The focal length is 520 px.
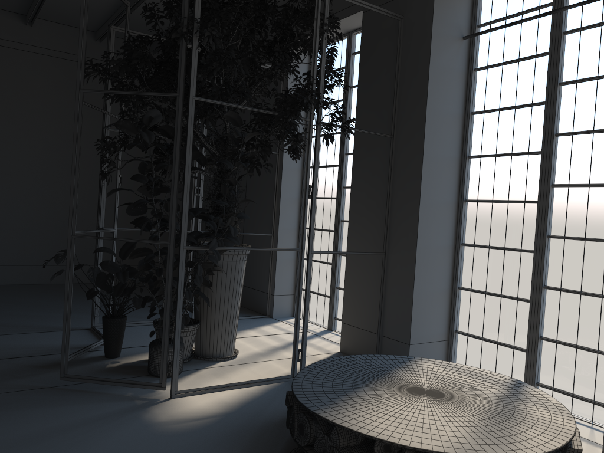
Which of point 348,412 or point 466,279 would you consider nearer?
point 348,412

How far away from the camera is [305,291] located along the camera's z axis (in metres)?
4.57

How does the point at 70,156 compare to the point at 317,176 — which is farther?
the point at 70,156

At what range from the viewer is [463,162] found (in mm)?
5039

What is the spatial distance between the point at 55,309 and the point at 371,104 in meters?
4.78

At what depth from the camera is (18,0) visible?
7.76 metres

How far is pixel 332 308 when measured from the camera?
6604mm

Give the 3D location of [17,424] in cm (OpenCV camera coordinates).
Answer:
(-179, 125, 330)

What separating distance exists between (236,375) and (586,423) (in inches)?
110

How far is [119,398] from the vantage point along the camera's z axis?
3.85 meters

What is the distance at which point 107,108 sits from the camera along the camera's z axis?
19.2 ft

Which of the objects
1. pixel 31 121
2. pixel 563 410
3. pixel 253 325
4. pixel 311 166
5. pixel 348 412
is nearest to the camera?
pixel 348 412

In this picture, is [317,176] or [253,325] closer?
[317,176]

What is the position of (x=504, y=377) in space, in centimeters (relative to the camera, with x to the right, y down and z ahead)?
(143, 107, 372)

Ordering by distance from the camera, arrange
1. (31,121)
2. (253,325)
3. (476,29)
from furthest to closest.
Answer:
(31,121), (253,325), (476,29)

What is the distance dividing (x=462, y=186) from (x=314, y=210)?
1.54 m

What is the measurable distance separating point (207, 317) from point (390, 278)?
1.79 m

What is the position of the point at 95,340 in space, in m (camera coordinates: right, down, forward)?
(-2.14, 1.18, 5.42)

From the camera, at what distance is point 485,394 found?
10.9 feet

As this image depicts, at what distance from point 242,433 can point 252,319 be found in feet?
11.8

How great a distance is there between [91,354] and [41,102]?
212 inches

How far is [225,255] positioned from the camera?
489 centimetres

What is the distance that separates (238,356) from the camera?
5161 mm
